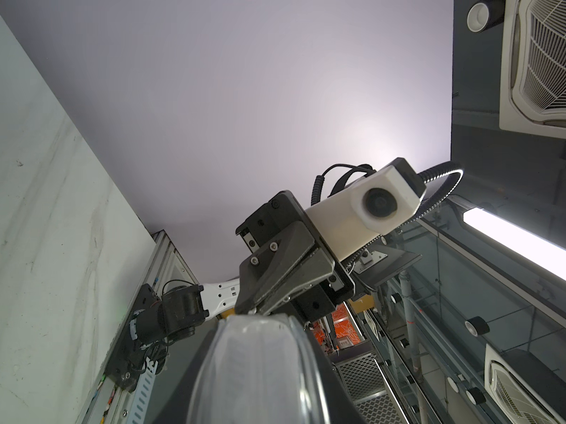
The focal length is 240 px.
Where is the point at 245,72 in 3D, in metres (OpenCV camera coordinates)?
(-0.096, -0.328, 0.591)

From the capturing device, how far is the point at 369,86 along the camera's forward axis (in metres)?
0.671

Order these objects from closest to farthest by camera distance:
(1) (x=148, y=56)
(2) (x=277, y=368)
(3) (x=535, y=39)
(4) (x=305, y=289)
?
(2) (x=277, y=368)
(4) (x=305, y=289)
(1) (x=148, y=56)
(3) (x=535, y=39)

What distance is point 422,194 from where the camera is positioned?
0.169 meters

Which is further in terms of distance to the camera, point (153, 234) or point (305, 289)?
point (153, 234)

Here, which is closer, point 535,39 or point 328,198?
point 328,198

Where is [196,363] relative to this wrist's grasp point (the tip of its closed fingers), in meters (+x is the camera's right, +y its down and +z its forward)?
(-0.019, -0.004, -0.021)

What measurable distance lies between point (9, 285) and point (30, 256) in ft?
0.159

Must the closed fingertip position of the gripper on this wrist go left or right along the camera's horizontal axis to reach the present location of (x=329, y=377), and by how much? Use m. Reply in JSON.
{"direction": "right", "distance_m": 0.022}

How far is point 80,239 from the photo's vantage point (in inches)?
16.09

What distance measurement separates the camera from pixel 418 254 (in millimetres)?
730

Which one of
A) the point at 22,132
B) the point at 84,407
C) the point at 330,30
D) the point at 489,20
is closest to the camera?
the point at 84,407

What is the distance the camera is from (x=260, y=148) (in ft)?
2.240

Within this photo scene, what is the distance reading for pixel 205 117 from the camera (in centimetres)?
61.4

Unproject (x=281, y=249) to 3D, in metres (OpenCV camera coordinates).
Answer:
(-0.002, 0.026, 0.177)

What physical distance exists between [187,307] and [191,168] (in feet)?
1.222

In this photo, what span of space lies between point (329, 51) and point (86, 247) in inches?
26.94

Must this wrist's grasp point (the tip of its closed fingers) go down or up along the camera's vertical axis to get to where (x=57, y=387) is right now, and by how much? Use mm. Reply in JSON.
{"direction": "down", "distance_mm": 170}

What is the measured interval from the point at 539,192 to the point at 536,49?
1079 millimetres

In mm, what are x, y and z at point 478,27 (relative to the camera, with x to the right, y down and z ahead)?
(1261, -1123, 1659)

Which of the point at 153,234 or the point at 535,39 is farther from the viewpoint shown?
the point at 535,39

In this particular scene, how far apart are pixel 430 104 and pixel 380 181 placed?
0.718 meters

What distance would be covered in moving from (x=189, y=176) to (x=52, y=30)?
40.7cm

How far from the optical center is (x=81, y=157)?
48.6 centimetres

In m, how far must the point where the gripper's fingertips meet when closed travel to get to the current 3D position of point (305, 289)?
0.095

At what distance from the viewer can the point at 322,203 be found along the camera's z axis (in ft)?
0.677

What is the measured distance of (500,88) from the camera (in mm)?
1963
